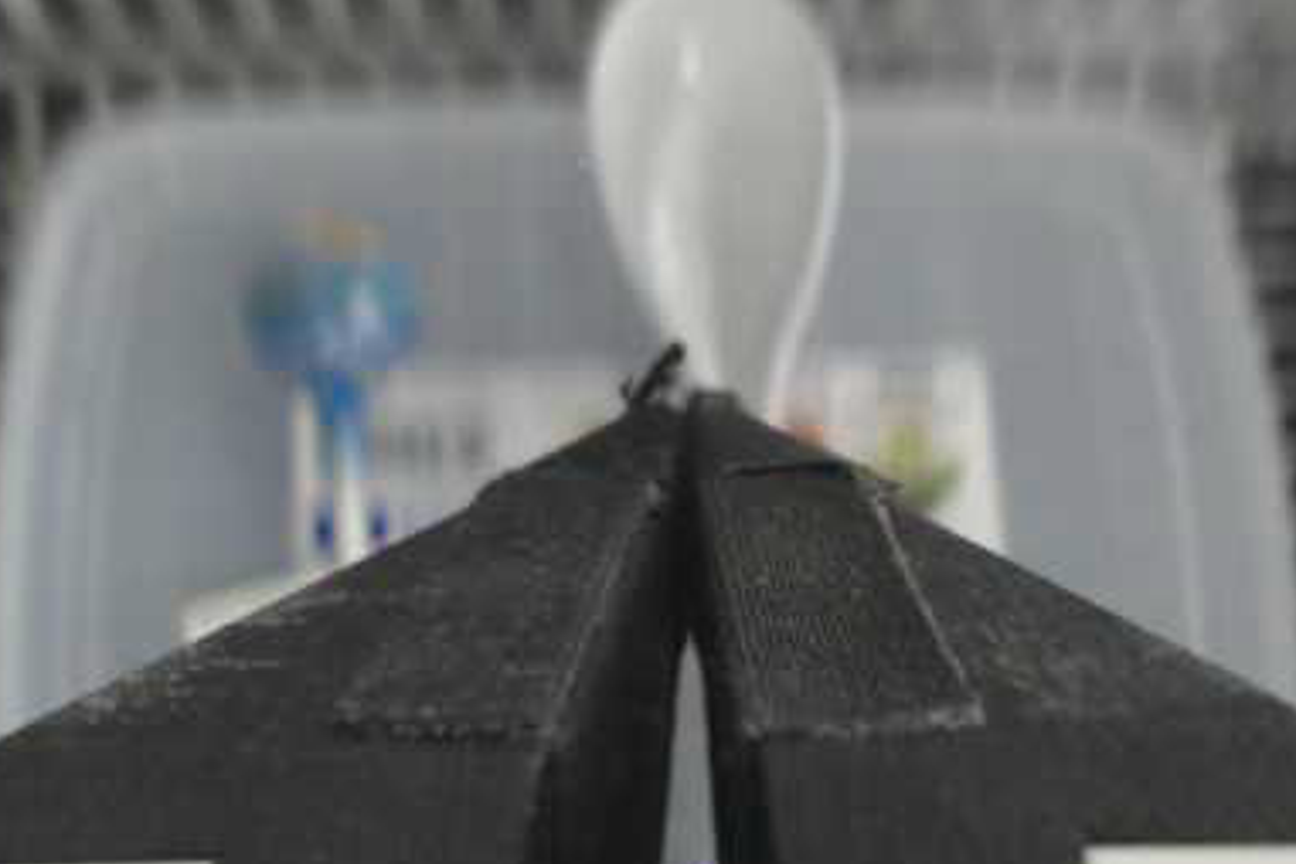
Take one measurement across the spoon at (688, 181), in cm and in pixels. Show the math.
Actual size: about 4.1 cm
Opposite edges: (600, 181), (841, 181)
Size in the image = 841 - 600 = 241 px
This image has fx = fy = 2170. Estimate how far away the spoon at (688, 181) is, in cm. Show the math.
Distance from the camera = focal length * actual size / size in the image = 2170 * 4.1 / 241 = 36.9 cm
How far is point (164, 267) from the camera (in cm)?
36.8
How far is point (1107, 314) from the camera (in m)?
0.38
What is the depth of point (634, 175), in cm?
36.9
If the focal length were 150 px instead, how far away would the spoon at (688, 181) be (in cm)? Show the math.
Distance from the camera = focal length * actual size / size in the image = 150 * 4.1 / 241 = 2.6 cm
